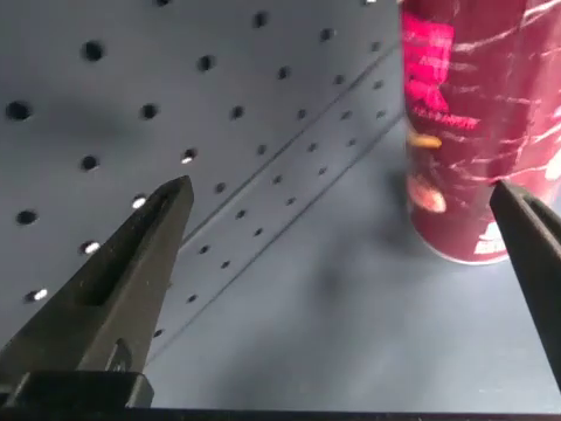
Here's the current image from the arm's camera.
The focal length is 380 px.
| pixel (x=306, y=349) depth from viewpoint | 191 mm. |
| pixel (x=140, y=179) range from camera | 142 mm. |
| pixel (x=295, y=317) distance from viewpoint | 201 mm. |
